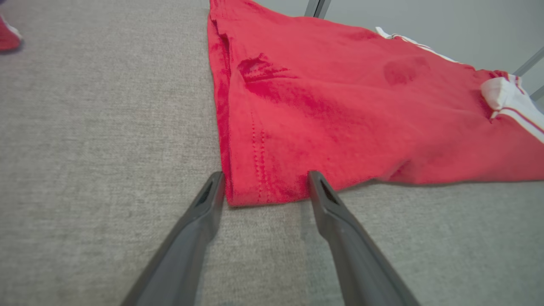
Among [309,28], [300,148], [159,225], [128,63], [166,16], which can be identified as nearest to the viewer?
[159,225]

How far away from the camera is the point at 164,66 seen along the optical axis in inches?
5.61

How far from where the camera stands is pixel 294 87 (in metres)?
0.132

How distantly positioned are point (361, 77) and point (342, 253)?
0.158m

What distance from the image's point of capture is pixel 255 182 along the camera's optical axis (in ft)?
0.315

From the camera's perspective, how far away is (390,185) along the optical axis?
0.125m

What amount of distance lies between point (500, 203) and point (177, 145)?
0.726 feet

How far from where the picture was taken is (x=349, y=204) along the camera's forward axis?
11.0 centimetres

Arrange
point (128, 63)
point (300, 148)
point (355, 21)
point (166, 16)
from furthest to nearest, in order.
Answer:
point (355, 21)
point (166, 16)
point (128, 63)
point (300, 148)

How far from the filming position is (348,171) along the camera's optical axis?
113mm

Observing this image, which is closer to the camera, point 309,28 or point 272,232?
point 272,232

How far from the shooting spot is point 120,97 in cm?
11.6

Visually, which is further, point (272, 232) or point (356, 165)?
point (356, 165)

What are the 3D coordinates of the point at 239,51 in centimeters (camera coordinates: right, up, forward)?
(-2.3, 7.1, 15.0)

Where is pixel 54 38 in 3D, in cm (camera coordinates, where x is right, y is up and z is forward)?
(-15.4, 8.0, 13.9)

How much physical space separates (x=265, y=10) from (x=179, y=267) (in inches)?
10.16

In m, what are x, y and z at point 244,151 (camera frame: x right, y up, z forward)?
(-0.013, -0.001, 0.100)

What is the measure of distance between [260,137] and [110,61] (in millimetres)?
117

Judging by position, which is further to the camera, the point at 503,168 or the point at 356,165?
the point at 503,168

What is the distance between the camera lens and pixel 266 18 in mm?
230

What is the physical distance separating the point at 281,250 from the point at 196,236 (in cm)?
3.7

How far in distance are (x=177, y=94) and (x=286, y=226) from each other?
0.100 meters

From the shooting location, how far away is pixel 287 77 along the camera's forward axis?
0.468 ft
